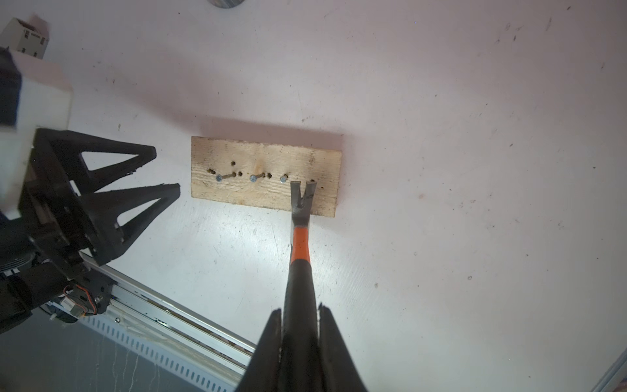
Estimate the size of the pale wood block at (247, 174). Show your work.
Physical span ≈ 20.0 cm
Edge pixels: (191, 168), (338, 184)
Span in pixels = √((338 - 191)² + (184 - 168)²) = 148 px
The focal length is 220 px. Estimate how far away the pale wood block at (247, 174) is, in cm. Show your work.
Distance from the camera = focal length · physical span / span in pixels = 220 · 20.0 / 148 = 29.7 cm
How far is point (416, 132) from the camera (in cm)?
28.7
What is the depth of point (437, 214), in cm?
29.9
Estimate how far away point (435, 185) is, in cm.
29.3
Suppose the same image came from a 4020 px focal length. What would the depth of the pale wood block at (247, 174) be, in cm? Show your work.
Distance from the camera = focal length · physical span / span in pixels = 4020 · 20.0 / 148 = 543.2 cm
